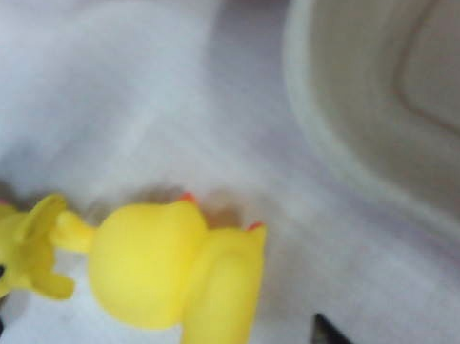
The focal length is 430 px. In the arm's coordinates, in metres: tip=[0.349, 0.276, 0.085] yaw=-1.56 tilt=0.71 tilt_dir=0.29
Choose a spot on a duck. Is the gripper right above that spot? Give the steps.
Duck: pixel (170, 284)
Where the gripper would land: (169, 302)
Error right in the picture ≈ 0.000 m
Error up in the picture ≈ 0.005 m
Picture right, in the arm's axes = (cos(yaw), sin(yaw)) = (cos(-1.56), sin(-1.56)) = (0.011, -1.000)
Picture up, in the arm's axes = (-sin(yaw), cos(yaw)) = (1.000, 0.011)
Move = error right × picture right + error up × picture up = 0.000 × (0.011, -1.000) + 0.005 × (1.000, 0.011) = (0.005, 0.000) m
New position = tip + move = (0.349, 0.276) + (0.005, 0.000) = (0.354, 0.276) m
Distance to move = √(0.005² + 0.000²) = 0.005 m
Lined up (within 0.02 m)? 0.005 < 0.02, so yes
